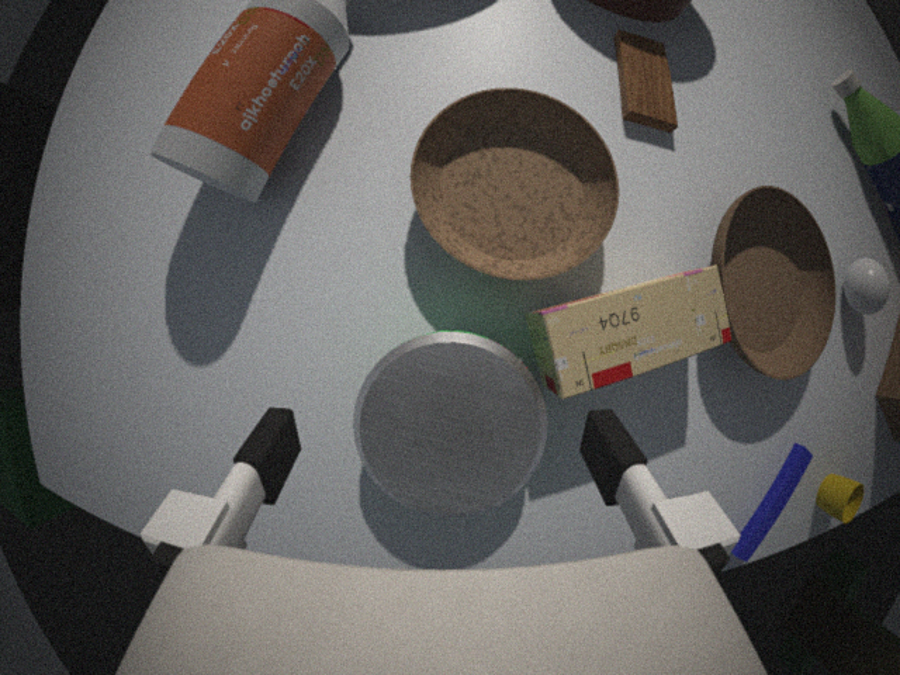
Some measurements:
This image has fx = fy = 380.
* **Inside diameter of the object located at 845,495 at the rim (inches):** 1.3
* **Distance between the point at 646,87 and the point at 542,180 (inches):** 3.8
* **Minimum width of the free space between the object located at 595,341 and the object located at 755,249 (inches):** 0.4
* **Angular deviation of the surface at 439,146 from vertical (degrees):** 37
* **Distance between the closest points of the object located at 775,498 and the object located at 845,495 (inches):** 2.0
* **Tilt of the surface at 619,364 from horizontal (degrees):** 0
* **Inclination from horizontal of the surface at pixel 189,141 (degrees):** 19
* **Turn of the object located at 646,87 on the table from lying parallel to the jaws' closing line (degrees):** 85
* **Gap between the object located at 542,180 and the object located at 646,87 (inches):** 1.5
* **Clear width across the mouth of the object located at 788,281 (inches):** 4.3
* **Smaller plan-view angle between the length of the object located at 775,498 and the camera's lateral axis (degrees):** 57
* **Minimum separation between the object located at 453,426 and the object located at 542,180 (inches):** 1.0
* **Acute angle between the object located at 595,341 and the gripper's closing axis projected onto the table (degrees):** 16
